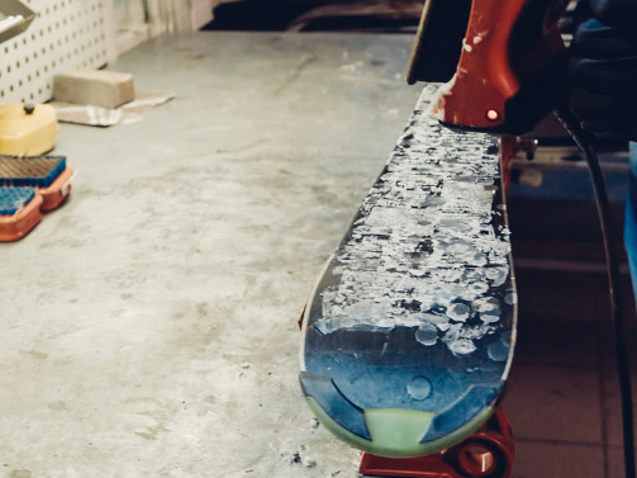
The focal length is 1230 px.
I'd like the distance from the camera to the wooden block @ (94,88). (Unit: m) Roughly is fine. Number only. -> 1.4
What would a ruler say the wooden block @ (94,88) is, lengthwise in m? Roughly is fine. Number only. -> 0.1
